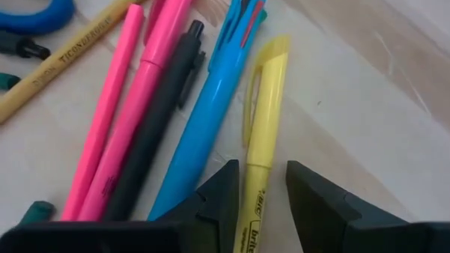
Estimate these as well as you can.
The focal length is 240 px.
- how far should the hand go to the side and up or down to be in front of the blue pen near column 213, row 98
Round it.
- left: 2 centimeters, up: 3 centimeters
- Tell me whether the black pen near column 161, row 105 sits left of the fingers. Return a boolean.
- true
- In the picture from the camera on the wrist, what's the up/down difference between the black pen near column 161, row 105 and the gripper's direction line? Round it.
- up: 3 centimeters
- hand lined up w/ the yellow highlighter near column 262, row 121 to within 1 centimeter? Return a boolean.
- false
